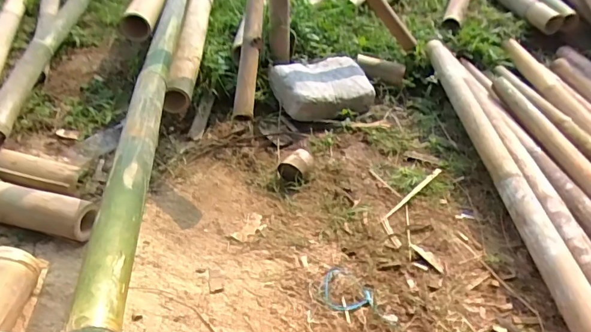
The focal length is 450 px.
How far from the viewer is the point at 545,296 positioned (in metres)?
0.79

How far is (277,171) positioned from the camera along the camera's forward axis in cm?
99.5

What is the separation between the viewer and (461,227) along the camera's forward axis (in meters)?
0.92

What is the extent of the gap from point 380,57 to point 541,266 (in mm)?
769

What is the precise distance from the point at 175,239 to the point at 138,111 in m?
0.24

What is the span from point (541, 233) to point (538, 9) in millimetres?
1103

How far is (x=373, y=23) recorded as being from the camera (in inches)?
57.32

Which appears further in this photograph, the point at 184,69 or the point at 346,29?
the point at 346,29

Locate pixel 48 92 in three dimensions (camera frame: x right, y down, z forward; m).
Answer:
(-0.641, -0.190, 1.176)

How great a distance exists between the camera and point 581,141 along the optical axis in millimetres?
1066

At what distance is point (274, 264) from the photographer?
2.645 feet

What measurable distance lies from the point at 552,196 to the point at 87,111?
1072mm

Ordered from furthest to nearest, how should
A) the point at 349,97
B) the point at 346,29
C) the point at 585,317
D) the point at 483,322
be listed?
the point at 346,29
the point at 349,97
the point at 483,322
the point at 585,317

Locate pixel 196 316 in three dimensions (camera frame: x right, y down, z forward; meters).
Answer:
(-0.153, 0.233, 0.702)

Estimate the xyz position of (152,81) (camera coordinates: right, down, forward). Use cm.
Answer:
(-27.4, -16.1, 86.9)

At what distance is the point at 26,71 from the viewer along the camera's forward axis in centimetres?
109.0

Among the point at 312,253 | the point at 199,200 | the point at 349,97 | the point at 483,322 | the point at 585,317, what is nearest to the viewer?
the point at 585,317

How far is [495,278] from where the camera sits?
2.706ft

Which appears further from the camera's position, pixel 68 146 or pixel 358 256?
pixel 68 146

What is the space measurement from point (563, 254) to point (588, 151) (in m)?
0.41

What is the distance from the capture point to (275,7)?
118.3cm

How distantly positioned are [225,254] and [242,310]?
0.406ft
